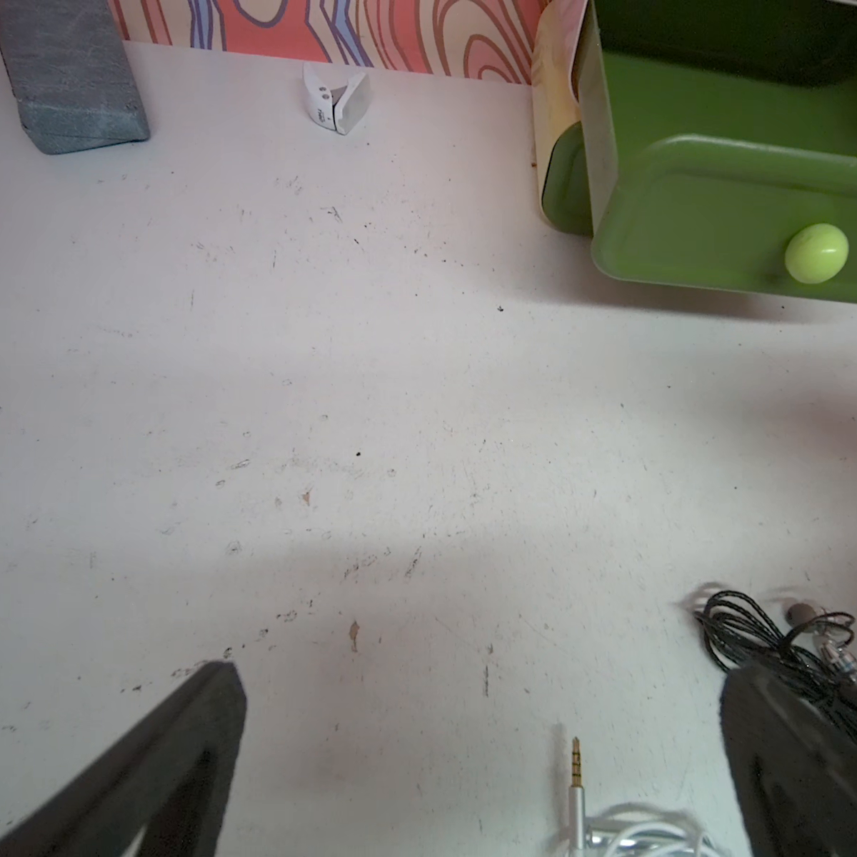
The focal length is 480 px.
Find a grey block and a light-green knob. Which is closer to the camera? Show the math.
Grey block: pixel (71, 81), depth ≈ 31.4 cm
Light-green knob: pixel (816, 254), depth ≈ 21.0 cm
Comparison: 21.0 < 31.4
Closer: light-green knob
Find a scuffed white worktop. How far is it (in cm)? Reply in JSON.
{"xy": [325, 408], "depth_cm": 24.8}
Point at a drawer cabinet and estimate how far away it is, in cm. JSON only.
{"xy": [550, 111], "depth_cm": 32.0}
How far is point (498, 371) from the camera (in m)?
0.28
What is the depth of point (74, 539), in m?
0.20
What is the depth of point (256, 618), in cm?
19.2
